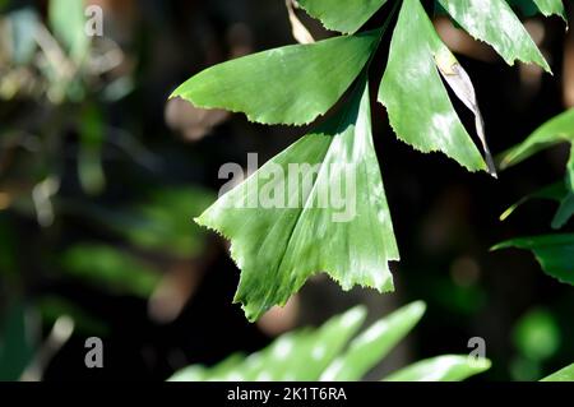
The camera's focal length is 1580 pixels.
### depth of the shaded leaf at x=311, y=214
1.110 meters

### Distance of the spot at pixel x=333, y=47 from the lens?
1.123 meters

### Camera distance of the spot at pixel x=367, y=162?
1.116 meters

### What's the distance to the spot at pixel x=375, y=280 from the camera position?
1.093 meters

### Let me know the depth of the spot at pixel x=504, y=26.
1.073 meters

